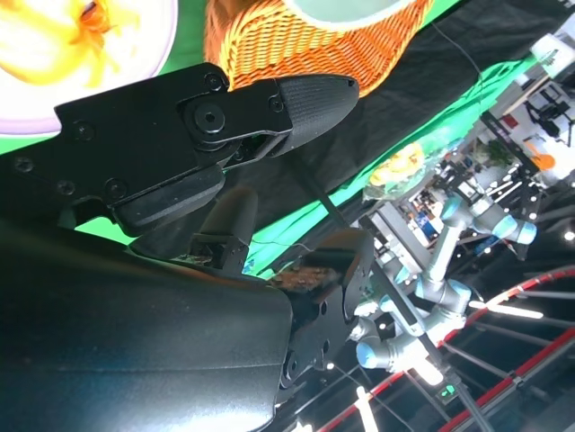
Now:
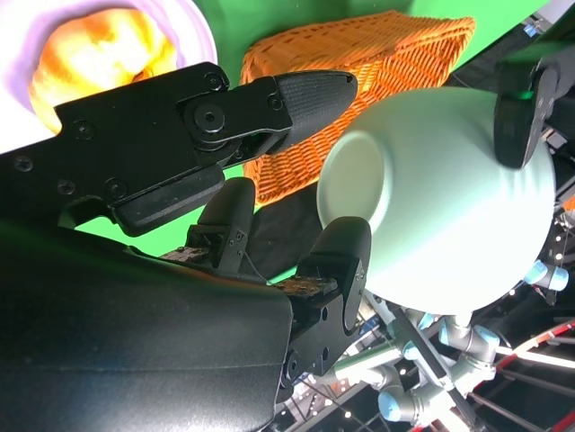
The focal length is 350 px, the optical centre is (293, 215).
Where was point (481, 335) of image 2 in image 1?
[453, 288]
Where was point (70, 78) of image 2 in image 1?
[10, 4]
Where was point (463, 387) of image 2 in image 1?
[435, 336]
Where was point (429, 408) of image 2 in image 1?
[403, 354]
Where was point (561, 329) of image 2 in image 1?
[529, 284]
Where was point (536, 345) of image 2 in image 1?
[507, 298]
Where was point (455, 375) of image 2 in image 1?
[427, 325]
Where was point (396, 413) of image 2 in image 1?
[373, 361]
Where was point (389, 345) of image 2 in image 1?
[367, 298]
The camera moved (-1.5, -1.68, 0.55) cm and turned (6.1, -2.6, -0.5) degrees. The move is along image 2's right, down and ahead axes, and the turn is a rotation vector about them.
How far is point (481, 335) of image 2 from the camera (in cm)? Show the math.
Same point in image 1: (453, 288)
Lens distortion: small
Without the rotation = (453, 288) rotated by (-6.1, 2.6, 0.5) degrees = (477, 332)
Disparity in x = 477 - 481 = -4 px, too small to triangulate
Depth by eye ~ 147.5 cm
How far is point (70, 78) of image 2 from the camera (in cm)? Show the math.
Same point in image 1: (10, 4)
Lens distortion: small
Without the rotation = (10, 4) rotated by (-6.1, 2.6, 0.5) degrees = (51, 56)
Disparity in y = 56 - 78 = -22 px
Pixels from centre = 56 - 215 = -159 px
Depth = (focal length * move down - pixels from centre * move ahead) / disparity = (350 * (-1.68) - (-159) * 0.55) / (-22) = (-588 - (-87.45)) / (-22) = -500.55 / (-22) = 22.8 cm
